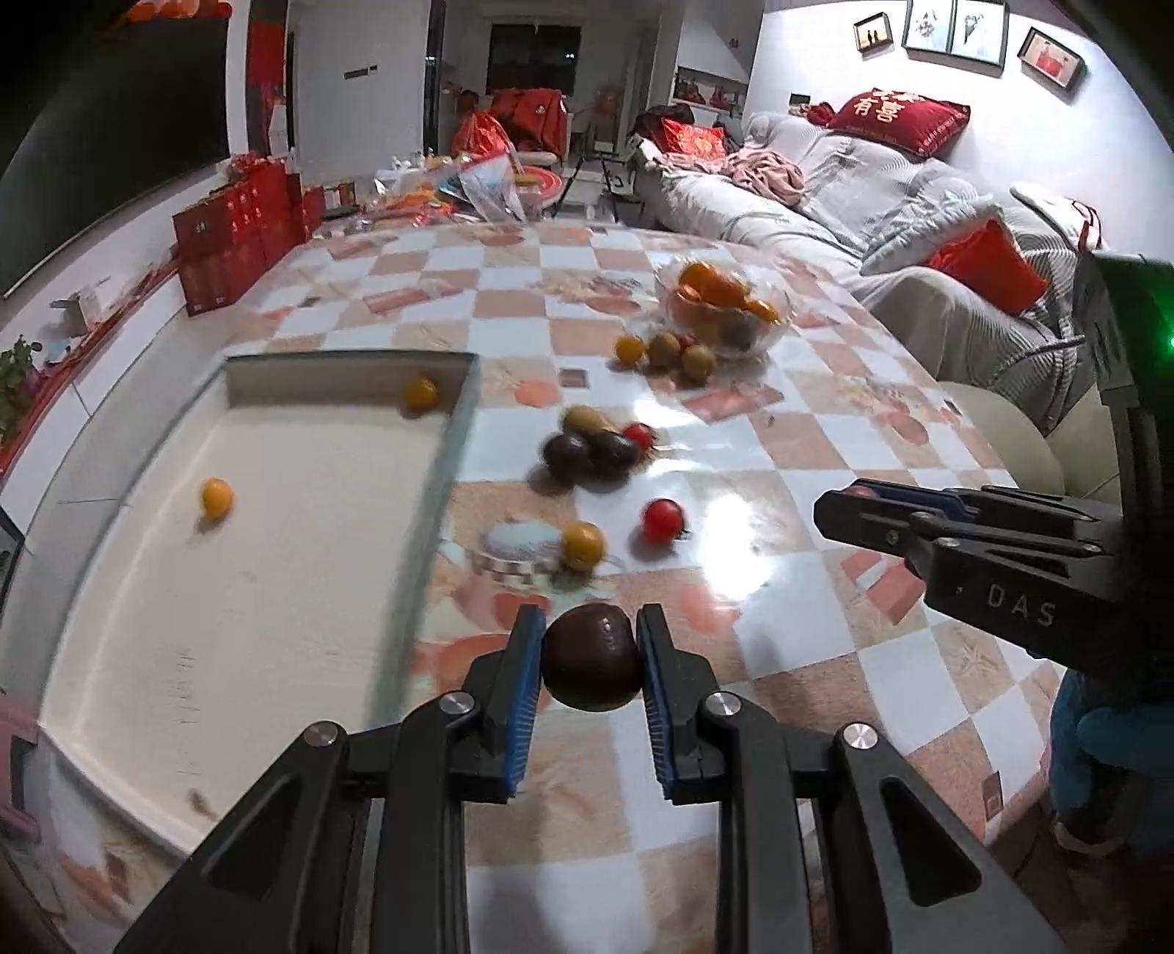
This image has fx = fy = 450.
Estimate the red tomato's real width, not how big it looks in the image. In cm, please. Answer in JSON.
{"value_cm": 2.3}
Which one is more in the foreground, the dark purple fruit at (591, 660) or the red tomato? Answer in JSON.
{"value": "dark purple fruit"}
Could you figure out which of the white tray and the sofa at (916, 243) is farther away? Answer in JSON.
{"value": "sofa"}
Estimate depth: the yellow fruit at (582, 545). In cm, please. Answer in JSON.
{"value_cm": 20.5}
